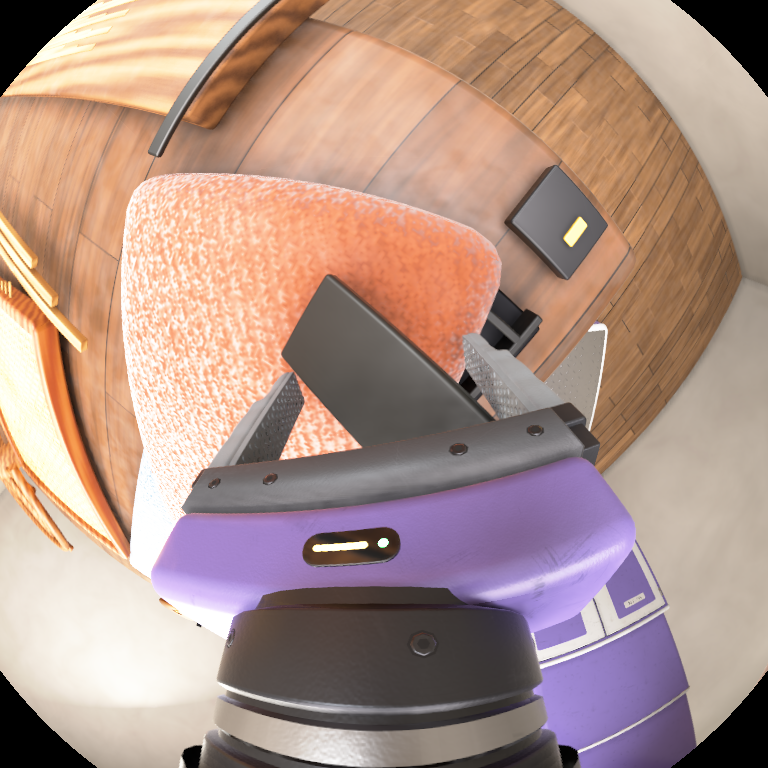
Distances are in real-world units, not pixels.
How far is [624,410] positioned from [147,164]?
1.844m

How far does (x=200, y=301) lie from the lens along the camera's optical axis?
182mm

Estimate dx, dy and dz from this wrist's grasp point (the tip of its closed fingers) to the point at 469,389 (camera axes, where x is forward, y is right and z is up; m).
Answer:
(0.062, 0.078, -0.014)

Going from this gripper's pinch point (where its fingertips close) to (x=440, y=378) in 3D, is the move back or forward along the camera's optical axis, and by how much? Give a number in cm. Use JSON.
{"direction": "back", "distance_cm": 5.5}

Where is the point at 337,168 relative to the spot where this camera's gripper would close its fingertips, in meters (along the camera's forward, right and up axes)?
(0.010, -0.037, 0.173)

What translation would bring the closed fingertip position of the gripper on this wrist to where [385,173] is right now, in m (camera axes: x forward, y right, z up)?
(0.012, 0.004, 0.167)

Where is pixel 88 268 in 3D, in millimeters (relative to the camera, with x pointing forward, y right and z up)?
(221, -402, 157)

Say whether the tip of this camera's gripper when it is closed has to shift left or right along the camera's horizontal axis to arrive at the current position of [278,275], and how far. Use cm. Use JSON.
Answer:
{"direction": "left", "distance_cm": 6.8}

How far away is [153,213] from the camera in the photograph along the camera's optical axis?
0.481 feet

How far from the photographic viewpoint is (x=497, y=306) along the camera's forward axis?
0.232 meters

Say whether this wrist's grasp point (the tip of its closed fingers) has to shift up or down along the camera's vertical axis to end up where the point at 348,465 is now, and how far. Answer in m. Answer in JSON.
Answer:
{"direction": "down", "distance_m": 0.030}

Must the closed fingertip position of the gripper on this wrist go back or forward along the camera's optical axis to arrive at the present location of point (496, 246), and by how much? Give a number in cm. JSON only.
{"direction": "forward", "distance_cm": 3.7}

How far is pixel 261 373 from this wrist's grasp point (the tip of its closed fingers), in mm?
95

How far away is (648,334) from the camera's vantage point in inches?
37.34

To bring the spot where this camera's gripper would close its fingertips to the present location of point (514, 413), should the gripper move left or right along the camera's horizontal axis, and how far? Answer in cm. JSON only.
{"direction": "right", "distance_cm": 5.4}

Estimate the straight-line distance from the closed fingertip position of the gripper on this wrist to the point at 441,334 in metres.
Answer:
0.049

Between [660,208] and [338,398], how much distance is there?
5.083 ft

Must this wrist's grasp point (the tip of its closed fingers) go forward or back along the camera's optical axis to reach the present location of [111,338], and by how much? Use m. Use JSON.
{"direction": "forward", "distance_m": 0.084}

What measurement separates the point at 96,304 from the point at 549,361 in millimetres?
579

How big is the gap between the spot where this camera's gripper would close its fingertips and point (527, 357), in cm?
17.3
